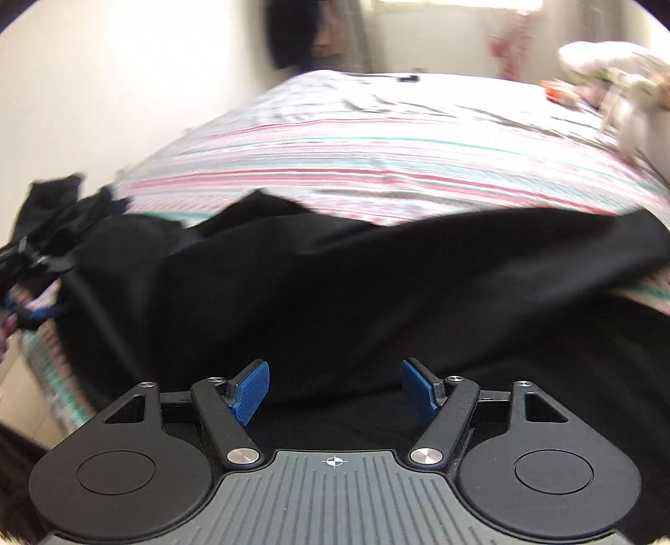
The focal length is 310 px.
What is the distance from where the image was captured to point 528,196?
0.322m

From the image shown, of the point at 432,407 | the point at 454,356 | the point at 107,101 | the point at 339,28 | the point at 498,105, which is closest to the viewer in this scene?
the point at 432,407

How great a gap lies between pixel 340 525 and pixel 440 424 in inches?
1.49

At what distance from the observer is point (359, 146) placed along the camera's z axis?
0.505m

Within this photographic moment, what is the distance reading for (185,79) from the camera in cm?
139.1

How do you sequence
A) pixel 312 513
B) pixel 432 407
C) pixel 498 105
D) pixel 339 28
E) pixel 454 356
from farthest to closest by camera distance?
pixel 339 28 → pixel 498 105 → pixel 454 356 → pixel 432 407 → pixel 312 513

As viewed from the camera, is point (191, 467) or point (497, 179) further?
point (497, 179)

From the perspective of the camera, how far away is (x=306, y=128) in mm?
656

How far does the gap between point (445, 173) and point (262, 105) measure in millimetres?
1012

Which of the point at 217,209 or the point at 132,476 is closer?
the point at 132,476

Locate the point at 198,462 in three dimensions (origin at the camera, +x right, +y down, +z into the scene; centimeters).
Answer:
(-2.8, 3.5, 5.2)

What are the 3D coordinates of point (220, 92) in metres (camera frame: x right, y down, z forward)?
(-0.785, -1.313, 1.667)

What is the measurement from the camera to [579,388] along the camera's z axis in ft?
0.501

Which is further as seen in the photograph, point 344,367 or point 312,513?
point 344,367

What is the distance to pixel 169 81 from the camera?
130.4 cm

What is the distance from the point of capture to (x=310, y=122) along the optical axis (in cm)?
70.4

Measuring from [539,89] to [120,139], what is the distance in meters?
2.004

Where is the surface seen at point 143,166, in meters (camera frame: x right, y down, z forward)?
(-0.614, -0.391, 0.792)

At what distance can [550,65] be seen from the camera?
1343mm

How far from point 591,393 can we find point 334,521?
201 mm

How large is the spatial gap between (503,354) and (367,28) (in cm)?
260.7

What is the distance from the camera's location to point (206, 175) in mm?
548

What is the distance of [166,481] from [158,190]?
67.3 centimetres
